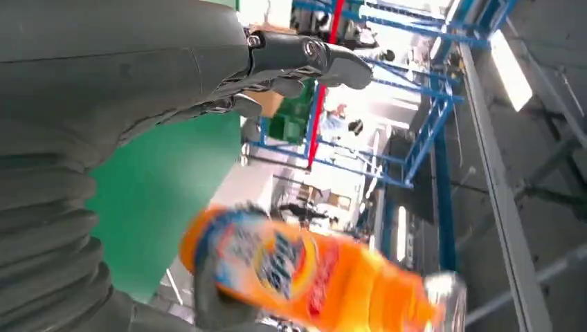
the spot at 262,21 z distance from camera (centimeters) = 84
